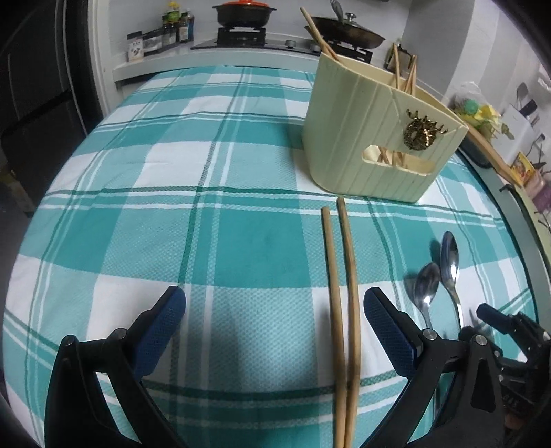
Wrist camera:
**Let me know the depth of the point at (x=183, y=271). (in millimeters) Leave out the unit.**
147

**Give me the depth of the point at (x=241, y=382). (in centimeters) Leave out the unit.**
10.9

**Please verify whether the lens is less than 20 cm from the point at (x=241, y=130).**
No

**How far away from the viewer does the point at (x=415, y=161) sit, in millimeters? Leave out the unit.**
174

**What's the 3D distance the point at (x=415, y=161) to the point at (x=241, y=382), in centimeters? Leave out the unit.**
24.3

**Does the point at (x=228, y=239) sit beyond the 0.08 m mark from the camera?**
Yes

